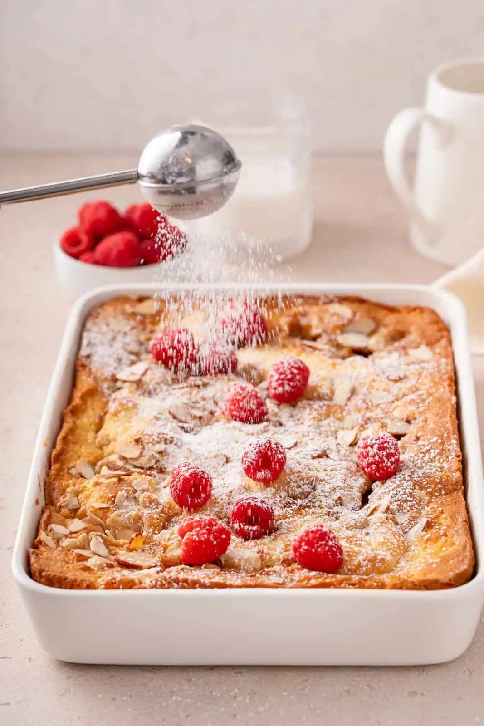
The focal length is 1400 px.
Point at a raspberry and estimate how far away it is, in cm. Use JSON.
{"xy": [203, 540], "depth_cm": 67.9}
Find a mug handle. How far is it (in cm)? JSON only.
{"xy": [398, 169], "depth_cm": 91.8}
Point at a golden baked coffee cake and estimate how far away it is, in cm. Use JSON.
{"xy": [258, 452], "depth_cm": 72.2}
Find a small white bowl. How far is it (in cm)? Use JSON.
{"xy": [95, 274], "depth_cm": 90.0}
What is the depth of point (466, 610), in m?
0.654
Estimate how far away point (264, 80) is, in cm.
106.3
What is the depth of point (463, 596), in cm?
64.9
